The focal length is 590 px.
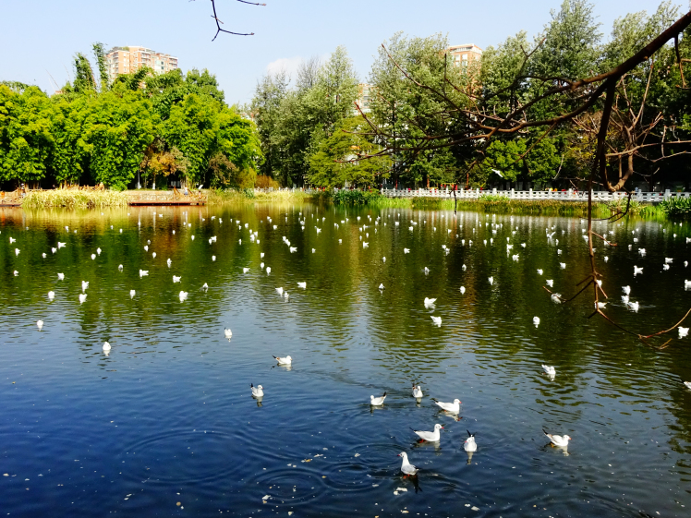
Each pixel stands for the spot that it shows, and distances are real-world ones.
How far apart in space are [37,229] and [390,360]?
32264 millimetres

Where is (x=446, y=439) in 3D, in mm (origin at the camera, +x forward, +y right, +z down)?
(9391, 1624, 2871)

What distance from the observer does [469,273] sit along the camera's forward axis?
23054mm

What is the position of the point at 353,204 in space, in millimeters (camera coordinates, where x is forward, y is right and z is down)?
(67616, 966, -6327)

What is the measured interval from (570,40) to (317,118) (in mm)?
32240

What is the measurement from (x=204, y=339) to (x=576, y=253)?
19.4 m

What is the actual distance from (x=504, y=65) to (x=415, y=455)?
58.1 m

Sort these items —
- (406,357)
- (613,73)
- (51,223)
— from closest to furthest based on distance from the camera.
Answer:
(613,73) → (406,357) → (51,223)

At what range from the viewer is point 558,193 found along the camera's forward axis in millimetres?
59314

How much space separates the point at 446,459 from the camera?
880cm

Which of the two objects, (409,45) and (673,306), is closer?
(673,306)

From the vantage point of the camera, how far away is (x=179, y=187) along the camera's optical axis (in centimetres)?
7792

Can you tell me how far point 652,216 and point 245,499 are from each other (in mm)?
48499

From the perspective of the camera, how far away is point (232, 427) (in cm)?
987

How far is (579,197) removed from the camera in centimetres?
5778

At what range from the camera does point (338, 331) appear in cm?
1540

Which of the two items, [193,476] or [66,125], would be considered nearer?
[193,476]

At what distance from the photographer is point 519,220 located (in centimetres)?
4711

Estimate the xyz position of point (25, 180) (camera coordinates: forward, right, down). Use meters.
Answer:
(66.89, -35.49, -8.79)

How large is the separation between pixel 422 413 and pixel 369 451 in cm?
165

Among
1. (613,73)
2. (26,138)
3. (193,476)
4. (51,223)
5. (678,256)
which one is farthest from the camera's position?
(26,138)

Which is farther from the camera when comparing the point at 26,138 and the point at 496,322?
the point at 26,138

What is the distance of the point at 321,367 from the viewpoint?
12.6 meters
